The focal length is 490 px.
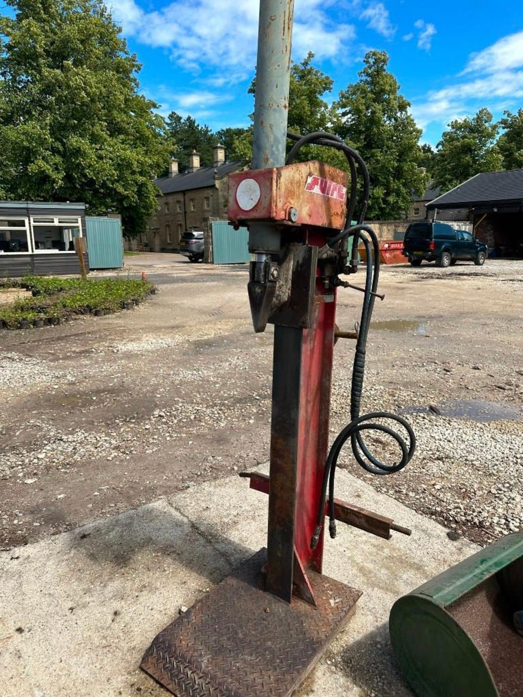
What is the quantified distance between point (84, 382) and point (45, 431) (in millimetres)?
1504

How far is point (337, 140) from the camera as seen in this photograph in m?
2.11

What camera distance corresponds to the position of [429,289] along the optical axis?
51.1ft

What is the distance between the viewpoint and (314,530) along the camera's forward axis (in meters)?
2.37

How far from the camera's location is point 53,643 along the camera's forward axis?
7.13ft

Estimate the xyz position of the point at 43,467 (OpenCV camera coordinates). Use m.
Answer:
(-1.73, 0.94, 3.87)

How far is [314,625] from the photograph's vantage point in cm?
214

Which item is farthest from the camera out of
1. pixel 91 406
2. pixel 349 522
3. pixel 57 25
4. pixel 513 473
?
pixel 57 25

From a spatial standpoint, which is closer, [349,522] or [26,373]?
[349,522]

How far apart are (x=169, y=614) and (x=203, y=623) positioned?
27 centimetres

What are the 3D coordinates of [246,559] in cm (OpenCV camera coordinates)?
(-9, 118, 273)

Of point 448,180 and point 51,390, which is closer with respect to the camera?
point 51,390

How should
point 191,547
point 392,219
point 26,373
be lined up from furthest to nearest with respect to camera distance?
point 392,219, point 26,373, point 191,547

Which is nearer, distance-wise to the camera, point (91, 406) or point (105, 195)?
point (91, 406)

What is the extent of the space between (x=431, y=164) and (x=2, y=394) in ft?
185

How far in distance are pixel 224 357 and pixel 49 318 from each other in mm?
4427

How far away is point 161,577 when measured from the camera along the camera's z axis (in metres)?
2.60

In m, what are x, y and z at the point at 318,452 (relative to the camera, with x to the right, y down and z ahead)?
(0.27, 0.50, 2.35)

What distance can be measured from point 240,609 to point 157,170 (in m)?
32.5

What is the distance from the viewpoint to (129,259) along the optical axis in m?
35.5

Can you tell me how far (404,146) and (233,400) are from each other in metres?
37.3

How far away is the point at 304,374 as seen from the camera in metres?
2.10

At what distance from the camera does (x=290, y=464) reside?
2121 mm
